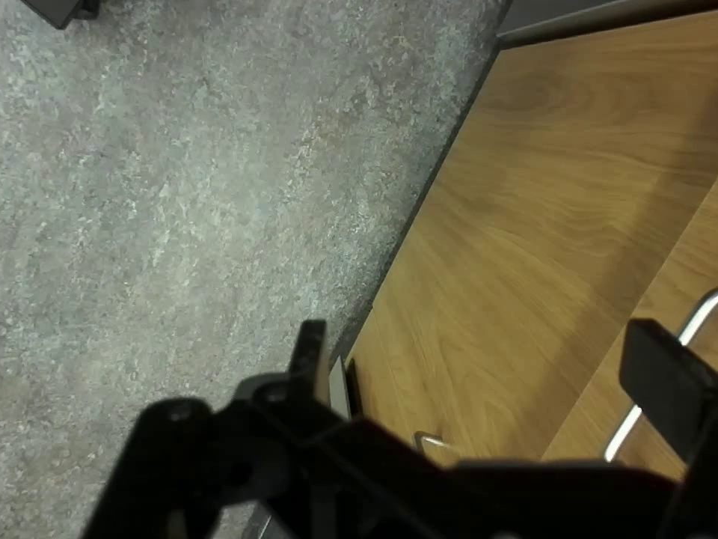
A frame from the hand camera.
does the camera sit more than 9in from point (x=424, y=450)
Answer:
Yep.
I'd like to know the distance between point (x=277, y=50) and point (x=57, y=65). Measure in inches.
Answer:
13.8in.
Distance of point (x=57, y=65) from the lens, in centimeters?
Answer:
88.5cm.
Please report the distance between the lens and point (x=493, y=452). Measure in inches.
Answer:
16.6in.
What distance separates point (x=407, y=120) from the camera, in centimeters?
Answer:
97.0cm.
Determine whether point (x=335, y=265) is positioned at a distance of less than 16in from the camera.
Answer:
Nope.
